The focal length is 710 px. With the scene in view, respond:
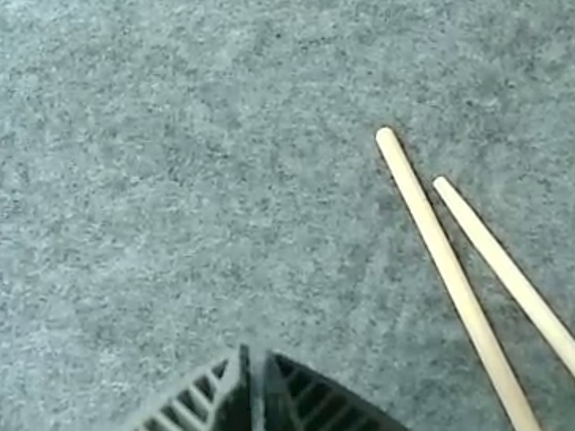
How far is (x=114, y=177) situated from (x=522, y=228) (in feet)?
0.403

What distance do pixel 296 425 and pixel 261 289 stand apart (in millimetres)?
92

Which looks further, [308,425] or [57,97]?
[57,97]

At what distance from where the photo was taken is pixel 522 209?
19.7 cm

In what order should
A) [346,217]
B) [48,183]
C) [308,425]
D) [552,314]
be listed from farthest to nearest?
[48,183] > [346,217] > [552,314] > [308,425]

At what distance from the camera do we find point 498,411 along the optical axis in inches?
7.00

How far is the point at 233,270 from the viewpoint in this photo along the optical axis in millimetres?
206

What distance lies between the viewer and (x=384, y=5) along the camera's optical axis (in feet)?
0.758

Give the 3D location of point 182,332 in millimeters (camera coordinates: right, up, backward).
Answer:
(-30, -33, -201)

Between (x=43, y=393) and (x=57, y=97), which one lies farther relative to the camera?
(x=57, y=97)

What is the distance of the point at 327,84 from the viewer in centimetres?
22.3

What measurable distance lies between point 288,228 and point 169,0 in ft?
0.310

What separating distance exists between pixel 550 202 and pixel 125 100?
0.135 meters

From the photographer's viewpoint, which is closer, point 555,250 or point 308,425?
point 308,425

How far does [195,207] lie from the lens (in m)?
0.215

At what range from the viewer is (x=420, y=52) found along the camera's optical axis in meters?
0.222

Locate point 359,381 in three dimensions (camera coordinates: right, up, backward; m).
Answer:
(0.019, -0.044, -0.187)

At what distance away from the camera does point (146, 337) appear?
0.664ft

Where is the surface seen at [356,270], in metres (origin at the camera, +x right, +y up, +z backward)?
(0.019, -0.016, -0.199)

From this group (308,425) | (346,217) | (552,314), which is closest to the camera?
(308,425)

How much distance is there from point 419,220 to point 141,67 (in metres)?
0.106

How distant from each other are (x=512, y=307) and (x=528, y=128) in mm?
54

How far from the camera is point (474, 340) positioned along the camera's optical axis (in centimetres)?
18.3
